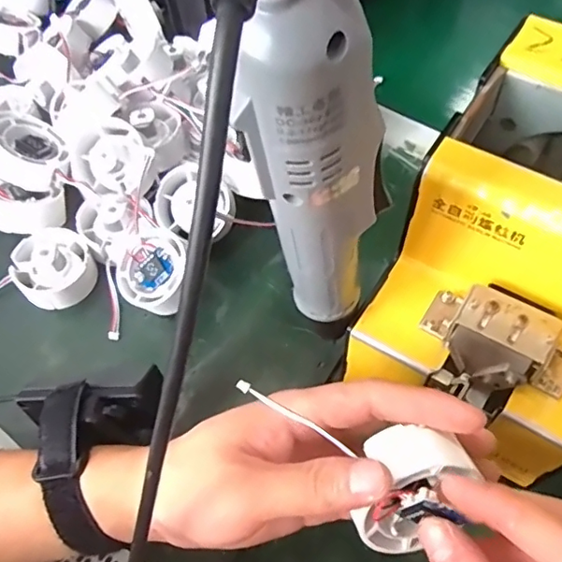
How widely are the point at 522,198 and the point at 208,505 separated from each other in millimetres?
181

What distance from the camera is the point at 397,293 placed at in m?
0.294

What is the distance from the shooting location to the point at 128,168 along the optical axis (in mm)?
399

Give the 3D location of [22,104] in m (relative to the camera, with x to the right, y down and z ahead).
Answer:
(-0.221, -0.147, 0.488)

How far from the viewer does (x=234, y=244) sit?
0.416 metres

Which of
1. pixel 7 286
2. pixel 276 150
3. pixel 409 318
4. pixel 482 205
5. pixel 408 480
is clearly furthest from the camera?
pixel 7 286

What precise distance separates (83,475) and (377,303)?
168mm

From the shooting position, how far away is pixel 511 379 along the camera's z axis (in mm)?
255

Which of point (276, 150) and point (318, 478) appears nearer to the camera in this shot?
point (276, 150)

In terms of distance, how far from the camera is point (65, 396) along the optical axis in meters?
0.263

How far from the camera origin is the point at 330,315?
0.271 meters

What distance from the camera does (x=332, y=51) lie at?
0.475ft

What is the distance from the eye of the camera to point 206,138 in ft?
0.405

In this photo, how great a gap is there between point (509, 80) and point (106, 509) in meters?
0.287

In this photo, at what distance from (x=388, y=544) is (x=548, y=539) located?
0.068 m

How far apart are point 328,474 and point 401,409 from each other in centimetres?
4.1

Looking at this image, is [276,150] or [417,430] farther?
[417,430]

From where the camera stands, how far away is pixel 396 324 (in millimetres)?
283

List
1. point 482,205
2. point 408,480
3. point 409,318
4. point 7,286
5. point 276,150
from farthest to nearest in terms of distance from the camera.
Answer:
point 7,286 > point 409,318 > point 482,205 > point 408,480 > point 276,150

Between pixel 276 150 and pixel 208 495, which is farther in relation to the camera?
pixel 208 495

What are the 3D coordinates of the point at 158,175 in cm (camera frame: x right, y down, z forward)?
(-9.0, -7.4, 41.3)

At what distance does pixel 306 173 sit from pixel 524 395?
0.532 ft

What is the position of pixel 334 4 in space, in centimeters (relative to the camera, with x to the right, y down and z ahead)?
(1.3, -6.5, 14.1)
